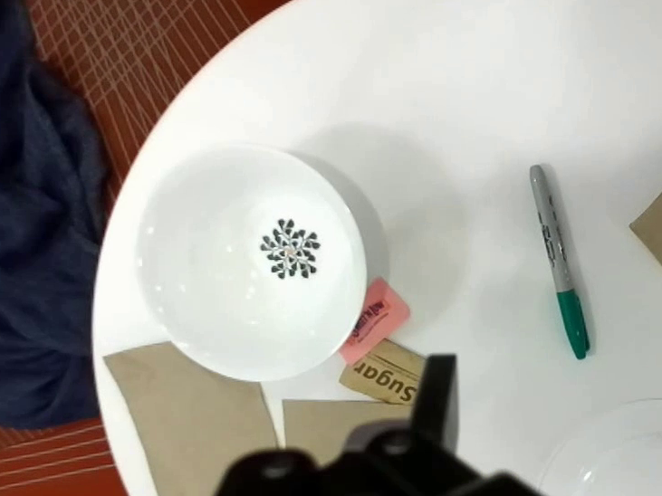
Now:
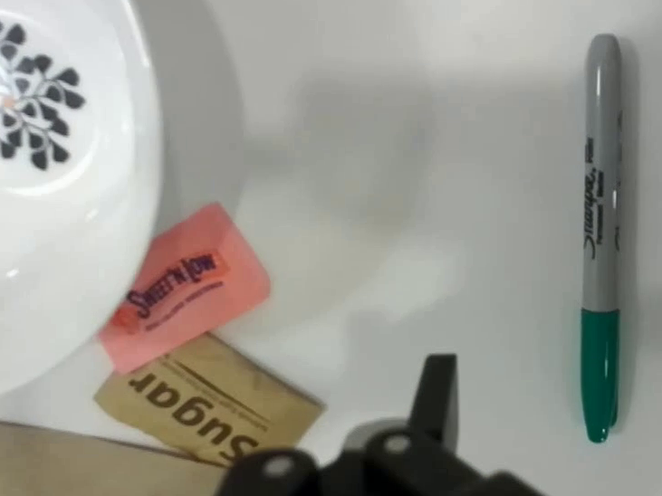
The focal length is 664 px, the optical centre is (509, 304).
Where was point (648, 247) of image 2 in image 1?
[582, 255]
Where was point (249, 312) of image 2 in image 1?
[402, 325]
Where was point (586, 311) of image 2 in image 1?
[558, 293]
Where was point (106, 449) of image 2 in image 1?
[347, 404]
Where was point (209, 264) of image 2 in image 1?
[381, 305]
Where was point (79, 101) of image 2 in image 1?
[318, 245]
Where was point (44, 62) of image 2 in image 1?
[302, 232]
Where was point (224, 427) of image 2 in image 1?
[399, 383]
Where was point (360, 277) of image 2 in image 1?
[449, 298]
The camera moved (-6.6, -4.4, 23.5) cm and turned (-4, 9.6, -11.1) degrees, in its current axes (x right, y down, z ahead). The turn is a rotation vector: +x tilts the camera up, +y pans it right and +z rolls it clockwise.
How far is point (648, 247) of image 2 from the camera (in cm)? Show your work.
Same point in image 1: (582, 255)
Lens distortion: small
Without the rotation = (582, 255) rotated by (4, -9.6, 11.1) degrees = (484, 213)
Shift in x = 484 - 648 = -164 px
Pixels from centre = 484 - 509 = -25 px
Depth = (focal length * move right - pixels from centre * move ahead) / shift = (664 * (-6.6) - (-25) * 23.5) / (-164) = (-4382.4 - (-587.5)) / (-164) = -3794.9 / (-164) = 23.1 cm
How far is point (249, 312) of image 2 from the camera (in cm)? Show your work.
Same point in image 1: (402, 325)
Lens distortion: small
Without the rotation = (402, 325) rotated by (4, -9.6, 11.1) degrees = (286, 246)
Shift in y = 246 - 312 = -66 px
Pixels from centre = 246 - 304 = -58 px
Depth = (focal length * move down - pixels from centre * move ahead) / shift = (664 * (-4.4) - (-58) * 23.5) / (-66) = (-2921.6 - (-1363)) / (-66) = -1558.6 / (-66) = 23.6 cm
